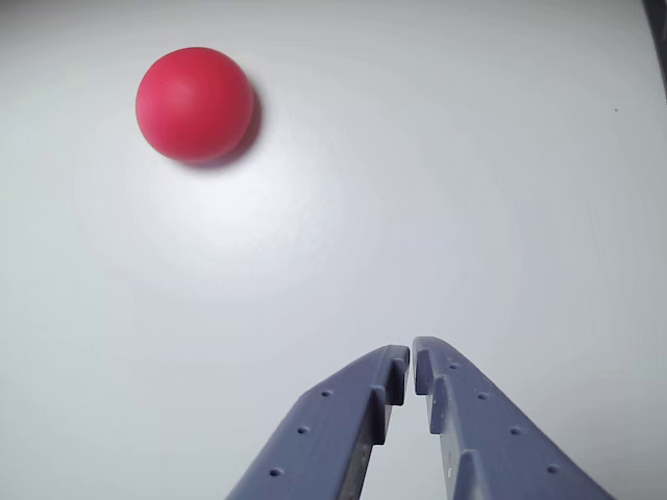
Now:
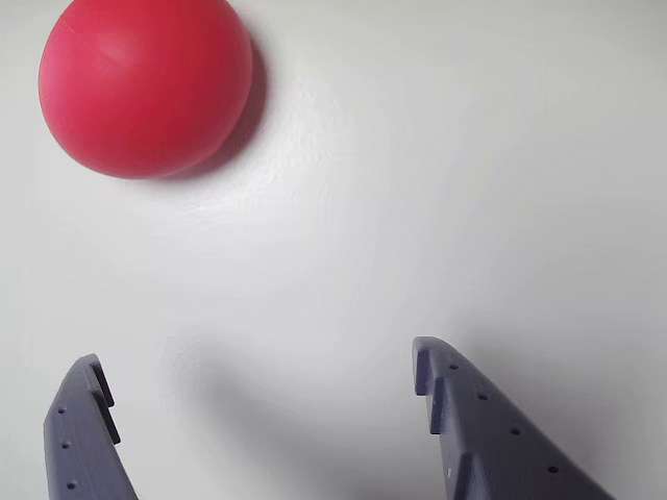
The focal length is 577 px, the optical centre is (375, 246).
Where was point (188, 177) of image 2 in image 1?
[219, 167]
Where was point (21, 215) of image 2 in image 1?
[109, 200]
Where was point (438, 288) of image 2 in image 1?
[367, 214]
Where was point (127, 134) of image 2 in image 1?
[192, 131]
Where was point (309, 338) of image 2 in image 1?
[295, 251]
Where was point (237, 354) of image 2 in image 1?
[253, 266]
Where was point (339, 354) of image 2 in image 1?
[313, 259]
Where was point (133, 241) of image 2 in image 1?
[187, 206]
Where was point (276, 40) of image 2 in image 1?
[264, 85]
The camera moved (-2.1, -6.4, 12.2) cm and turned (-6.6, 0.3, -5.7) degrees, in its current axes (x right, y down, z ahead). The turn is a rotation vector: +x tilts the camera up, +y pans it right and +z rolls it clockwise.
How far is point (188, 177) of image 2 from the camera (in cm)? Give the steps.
Same point in image 1: (219, 167)
Lens distortion: too large to triangulate
Depth ~ 17.1 cm
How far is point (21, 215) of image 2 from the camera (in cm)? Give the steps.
Same point in image 1: (109, 200)
Lens distortion: too large to triangulate
Depth ~ 17.0 cm
